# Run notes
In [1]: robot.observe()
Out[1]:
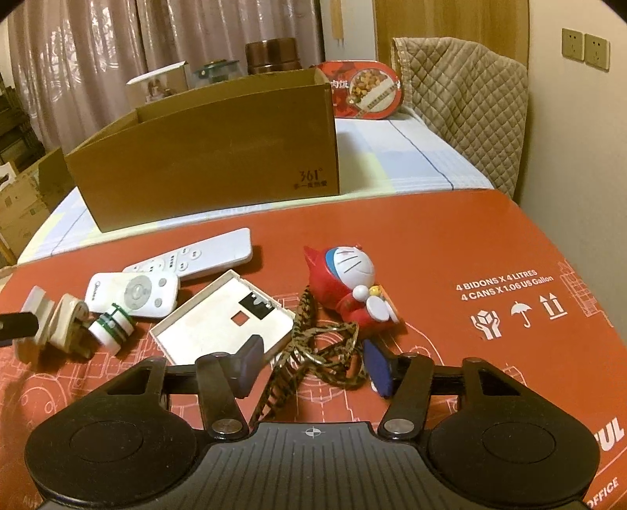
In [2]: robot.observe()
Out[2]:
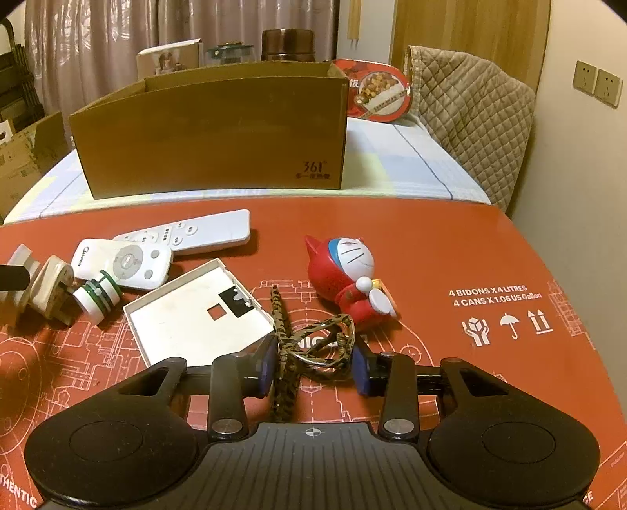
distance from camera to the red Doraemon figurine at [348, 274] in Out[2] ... 18.0 cm
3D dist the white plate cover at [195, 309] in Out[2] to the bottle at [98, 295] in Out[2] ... 7.8 cm
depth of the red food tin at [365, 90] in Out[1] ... 51.0 cm
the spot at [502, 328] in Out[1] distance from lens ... 18.1 cm
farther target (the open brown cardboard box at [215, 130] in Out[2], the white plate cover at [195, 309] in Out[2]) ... the open brown cardboard box
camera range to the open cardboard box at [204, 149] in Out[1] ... 27.4 cm
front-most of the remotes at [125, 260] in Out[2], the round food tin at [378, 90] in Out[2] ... the remotes
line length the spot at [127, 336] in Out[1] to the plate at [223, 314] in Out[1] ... 8.6 cm
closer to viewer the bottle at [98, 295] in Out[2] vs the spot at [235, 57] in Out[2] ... the bottle at [98, 295] in Out[2]
